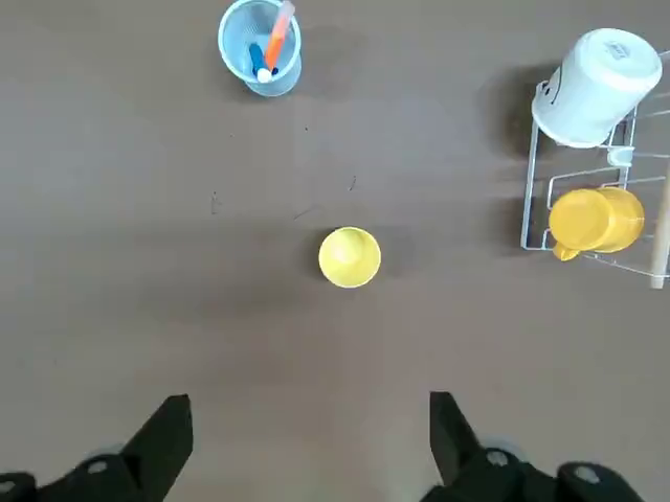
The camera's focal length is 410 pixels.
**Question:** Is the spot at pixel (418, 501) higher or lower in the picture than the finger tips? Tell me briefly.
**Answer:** In the picture, the spot at pixel (418, 501) appears lower than the finger tips.

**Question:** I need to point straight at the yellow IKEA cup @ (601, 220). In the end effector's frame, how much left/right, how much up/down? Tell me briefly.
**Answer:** You'd move 0.280 m to the right and 0.058 m up.

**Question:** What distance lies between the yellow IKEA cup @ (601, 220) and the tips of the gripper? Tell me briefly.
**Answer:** That's about 0.392 m.

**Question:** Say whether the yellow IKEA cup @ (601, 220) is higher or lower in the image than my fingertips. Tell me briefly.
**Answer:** In the image, the yellow IKEA cup @ (601, 220) appears higher than the fingertips.

